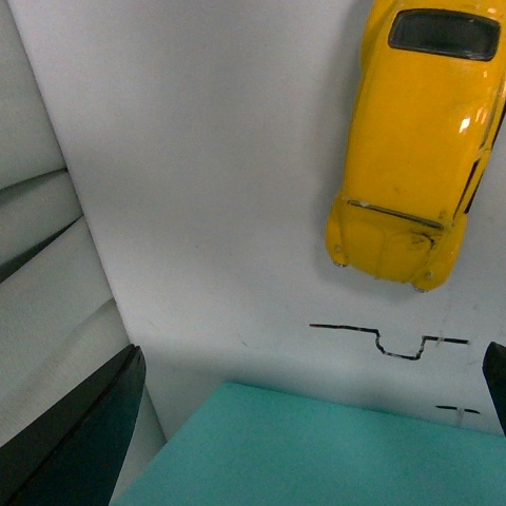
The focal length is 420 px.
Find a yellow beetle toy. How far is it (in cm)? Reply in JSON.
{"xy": [428, 138], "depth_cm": 11.0}
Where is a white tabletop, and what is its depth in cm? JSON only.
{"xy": [208, 211], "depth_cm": 19.6}
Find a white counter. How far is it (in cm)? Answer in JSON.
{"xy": [218, 158], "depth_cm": 18.0}
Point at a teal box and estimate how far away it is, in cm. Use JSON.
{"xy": [323, 448], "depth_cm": 19.4}
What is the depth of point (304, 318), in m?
0.205
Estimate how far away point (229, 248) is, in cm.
20.2
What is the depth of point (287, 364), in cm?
22.4
